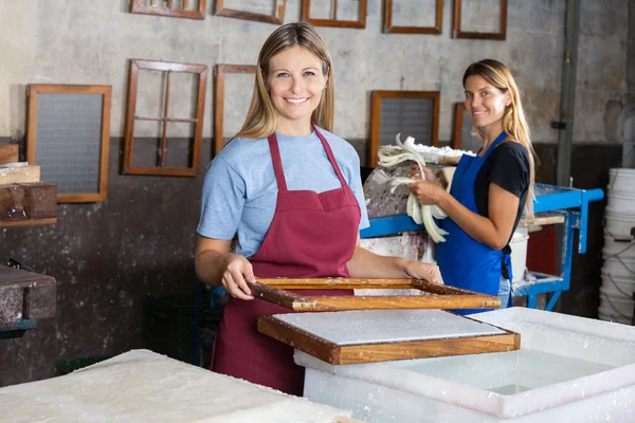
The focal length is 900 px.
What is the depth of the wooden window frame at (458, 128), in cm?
639.5
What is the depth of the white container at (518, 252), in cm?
456.6
